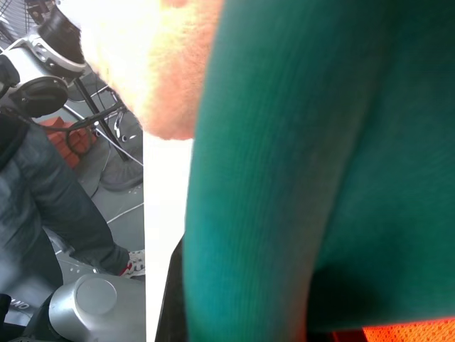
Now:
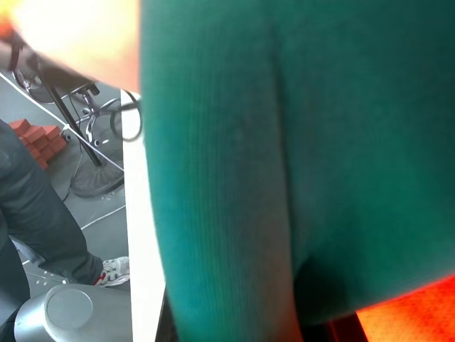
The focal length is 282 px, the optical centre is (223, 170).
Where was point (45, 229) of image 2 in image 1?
[75, 221]
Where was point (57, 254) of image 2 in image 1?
[86, 244]
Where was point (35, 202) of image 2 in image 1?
[66, 196]
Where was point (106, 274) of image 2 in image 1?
[133, 264]
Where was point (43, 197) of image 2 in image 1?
[73, 191]
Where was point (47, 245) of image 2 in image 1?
[77, 236]
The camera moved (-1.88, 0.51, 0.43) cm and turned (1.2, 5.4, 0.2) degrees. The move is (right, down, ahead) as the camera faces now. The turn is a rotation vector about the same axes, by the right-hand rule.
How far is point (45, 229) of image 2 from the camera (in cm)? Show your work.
In image 1: (75, 221)
Lens distortion: small
With the camera's turn undone = (75, 221) rotated by (-1.2, -5.4, -0.2) degrees = (39, 231)
Shift in x = 39 − 45 = -6 px, too small to triangulate
Estimated depth ≈ 78.2 cm
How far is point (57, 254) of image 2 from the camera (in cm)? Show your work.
In image 1: (86, 244)
Lens distortion: small
With the camera's turn undone = (86, 244) rotated by (-1.2, -5.4, -0.2) degrees = (51, 255)
Shift in x = 51 − 57 = -6 px, too small to triangulate
Estimated depth ≈ 84.5 cm
